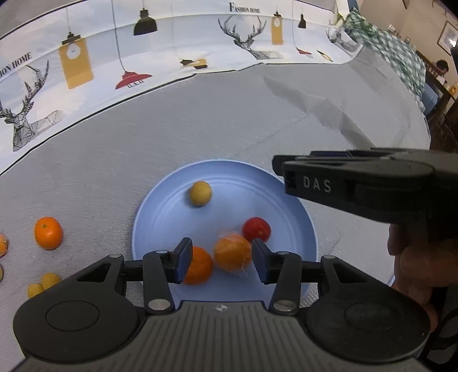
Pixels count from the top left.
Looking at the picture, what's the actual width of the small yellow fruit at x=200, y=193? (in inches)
Approx. 1.1 in
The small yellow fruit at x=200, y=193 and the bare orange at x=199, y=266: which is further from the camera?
The small yellow fruit
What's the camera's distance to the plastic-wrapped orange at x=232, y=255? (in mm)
Approx. 190 mm
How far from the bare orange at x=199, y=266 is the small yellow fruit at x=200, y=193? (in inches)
Approx. 3.3 in
